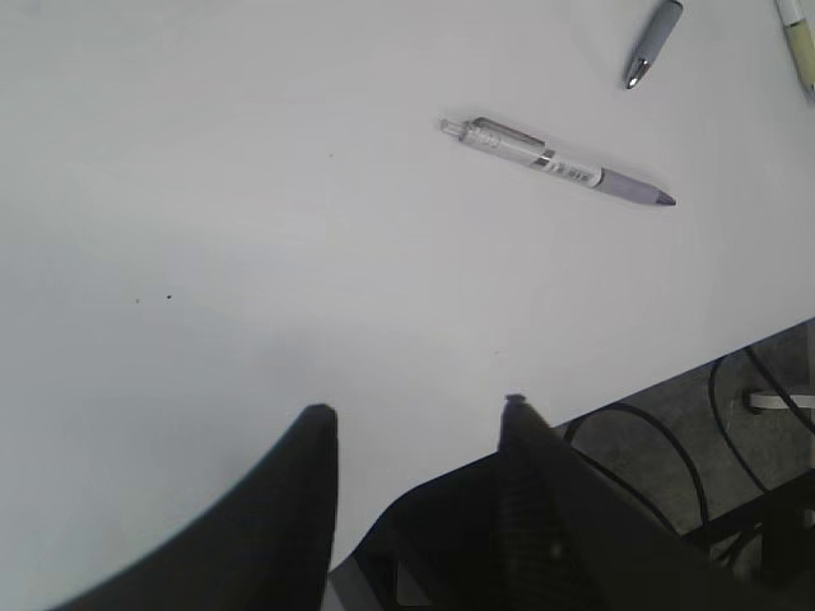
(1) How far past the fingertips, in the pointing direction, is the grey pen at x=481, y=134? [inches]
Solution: 8.7
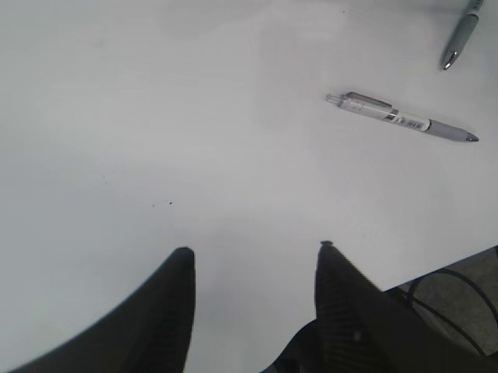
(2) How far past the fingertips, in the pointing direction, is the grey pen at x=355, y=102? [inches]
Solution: 8.5
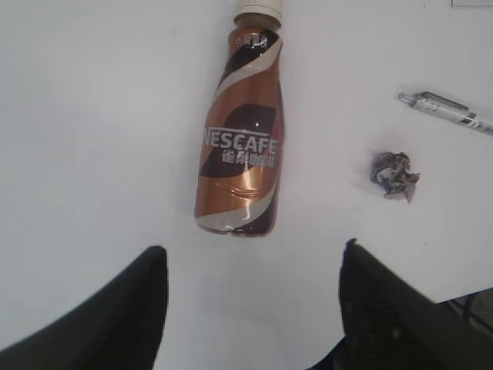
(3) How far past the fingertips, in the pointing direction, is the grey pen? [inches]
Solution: 7.9
